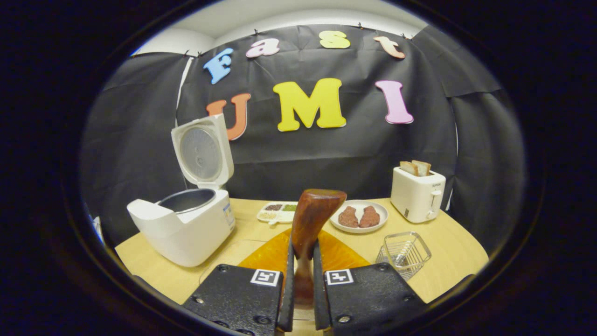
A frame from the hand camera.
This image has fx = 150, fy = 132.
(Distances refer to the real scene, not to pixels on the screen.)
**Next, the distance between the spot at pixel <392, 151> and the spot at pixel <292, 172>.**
54.2 cm

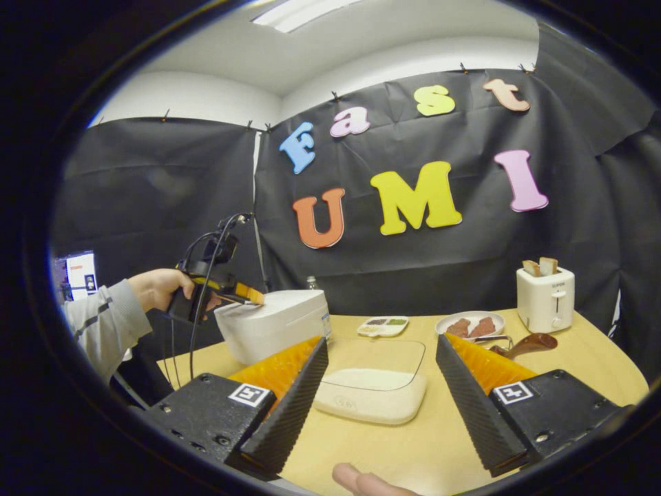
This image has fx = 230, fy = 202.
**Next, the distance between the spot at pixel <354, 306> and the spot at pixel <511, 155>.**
104.3 cm

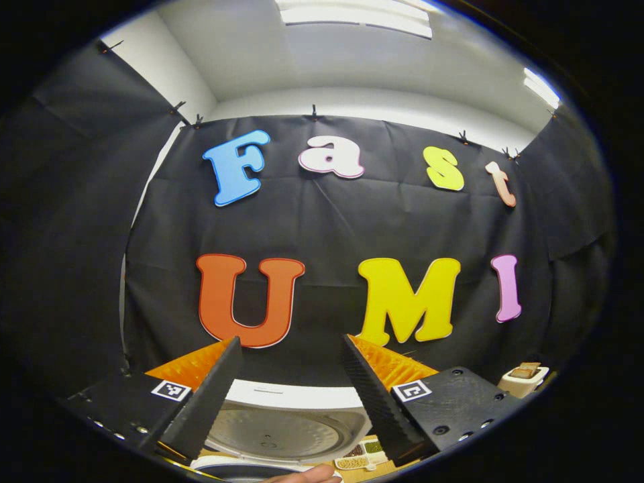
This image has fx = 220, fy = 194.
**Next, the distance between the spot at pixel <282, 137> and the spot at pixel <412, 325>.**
84.1 cm

